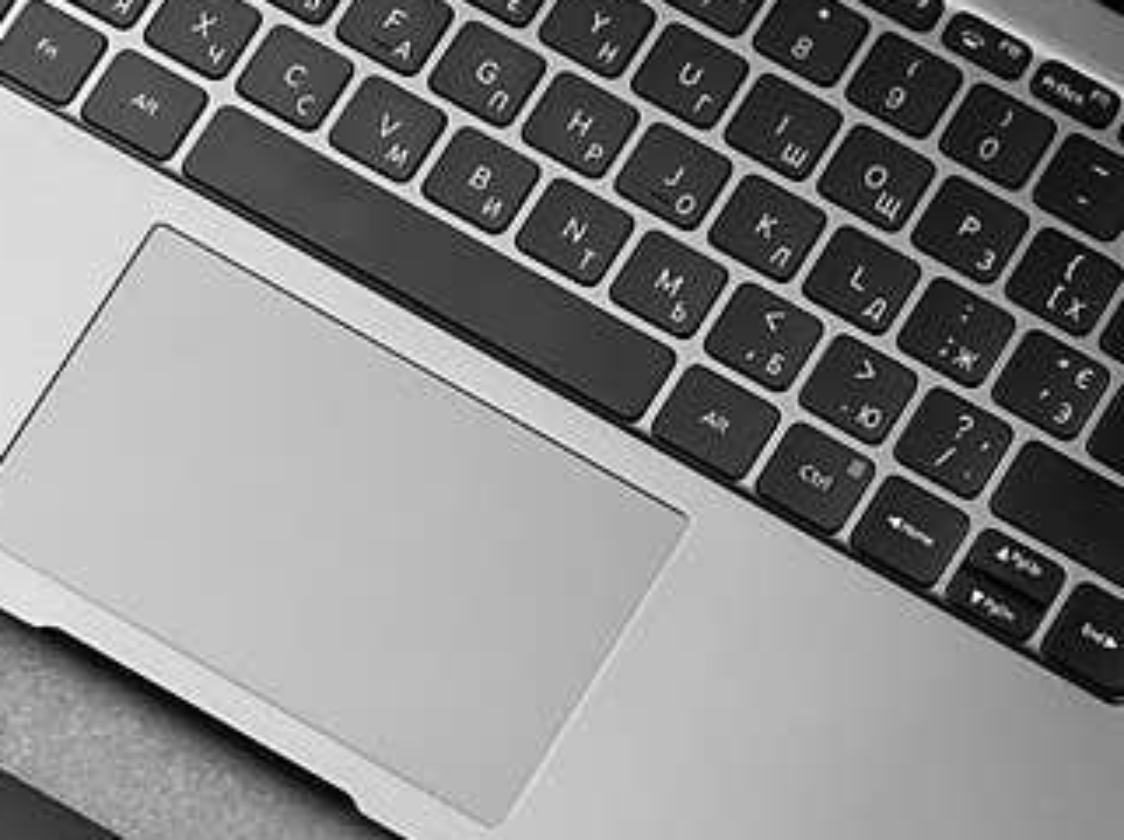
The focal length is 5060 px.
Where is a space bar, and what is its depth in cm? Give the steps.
Pixel: (428, 267)
Opposite edges: (197, 138), (656, 390)
Apparent span = sqrt((656 - 197)^2 + (390 - 138)^2) = 524 px
Physical span ≈ 9.4 cm
Depth = focal length * physical span / apparent span = 5060 * 9.4 / 524 = 90.8 cm
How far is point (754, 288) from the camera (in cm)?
90.4
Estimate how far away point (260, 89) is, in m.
0.91
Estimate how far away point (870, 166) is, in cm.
90.8
